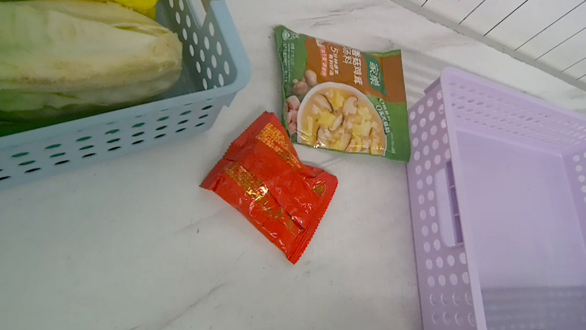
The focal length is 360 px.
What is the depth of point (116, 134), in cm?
22.3
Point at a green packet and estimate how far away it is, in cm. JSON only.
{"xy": [345, 94], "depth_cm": 36.8}
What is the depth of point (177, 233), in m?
0.268
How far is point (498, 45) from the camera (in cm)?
59.7
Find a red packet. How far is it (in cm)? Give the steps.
Pixel: (281, 191)
Opposite edges: (231, 145), (320, 220)
Apparent size = sqrt((320 - 231)^2 + (220 - 145)^2) = 116 px
Physical size ≈ 9.7 cm
Distance from the camera = focal length * physical size / apparent size = 360 * 9.7 / 116 = 30.1 cm
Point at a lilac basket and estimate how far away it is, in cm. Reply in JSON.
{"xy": [535, 251], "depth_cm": 45.7}
